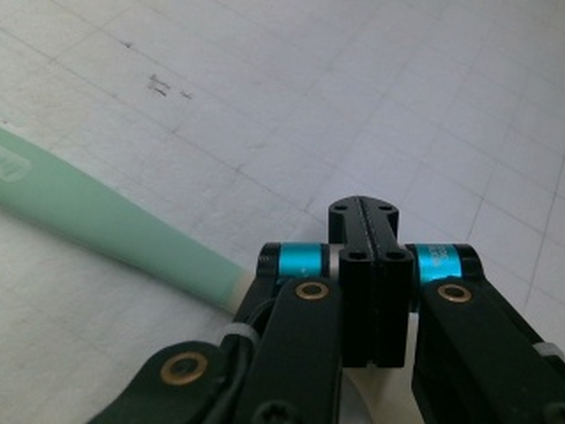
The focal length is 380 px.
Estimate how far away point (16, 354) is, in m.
0.086
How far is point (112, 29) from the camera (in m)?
0.133
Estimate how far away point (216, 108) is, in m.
0.127
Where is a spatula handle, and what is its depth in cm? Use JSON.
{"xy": [82, 212], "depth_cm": 10.1}
